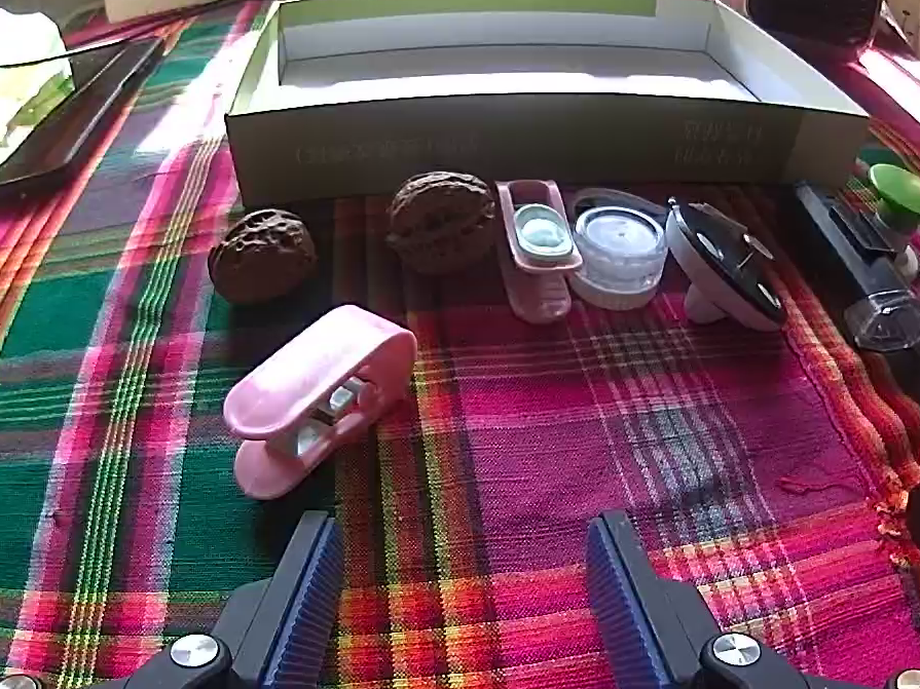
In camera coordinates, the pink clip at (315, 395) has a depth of 12.1 cm.
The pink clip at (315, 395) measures 2.5 cm across.
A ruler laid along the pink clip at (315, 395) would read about 4.6 cm.
